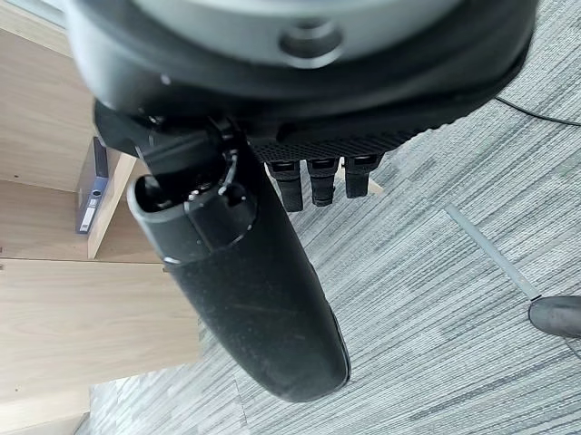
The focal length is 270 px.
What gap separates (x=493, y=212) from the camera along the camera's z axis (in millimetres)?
534

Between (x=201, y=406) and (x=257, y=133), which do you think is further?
(x=201, y=406)

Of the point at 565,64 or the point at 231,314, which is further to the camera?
the point at 565,64

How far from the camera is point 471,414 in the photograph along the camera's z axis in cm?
52.5

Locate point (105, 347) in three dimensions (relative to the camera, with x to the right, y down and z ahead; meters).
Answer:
(-0.611, 0.404, 0.919)

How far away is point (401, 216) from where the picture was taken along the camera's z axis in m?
0.666

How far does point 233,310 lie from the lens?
66 millimetres

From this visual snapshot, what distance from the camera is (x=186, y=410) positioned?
1.216 m

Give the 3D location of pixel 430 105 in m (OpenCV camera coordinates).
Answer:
(0.030, -0.025, 0.058)

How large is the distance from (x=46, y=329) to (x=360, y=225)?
39.01 inches

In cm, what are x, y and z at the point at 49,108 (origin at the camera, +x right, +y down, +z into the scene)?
(-76.7, -37.9, 88.0)

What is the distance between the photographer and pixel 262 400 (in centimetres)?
90.9

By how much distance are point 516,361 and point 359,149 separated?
0.622m

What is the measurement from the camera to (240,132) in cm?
6.1

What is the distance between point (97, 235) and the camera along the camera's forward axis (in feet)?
3.198

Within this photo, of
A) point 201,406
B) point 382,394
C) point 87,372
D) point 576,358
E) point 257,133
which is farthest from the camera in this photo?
point 201,406

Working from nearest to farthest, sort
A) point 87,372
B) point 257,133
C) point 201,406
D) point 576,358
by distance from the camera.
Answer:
point 257,133
point 576,358
point 87,372
point 201,406

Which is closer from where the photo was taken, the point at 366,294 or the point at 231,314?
the point at 231,314

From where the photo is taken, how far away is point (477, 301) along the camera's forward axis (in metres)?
0.544

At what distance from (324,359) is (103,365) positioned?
1104 mm

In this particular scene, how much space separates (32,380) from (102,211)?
525 millimetres

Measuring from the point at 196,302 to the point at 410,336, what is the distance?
2.190 feet

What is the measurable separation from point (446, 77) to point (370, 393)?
0.768 metres
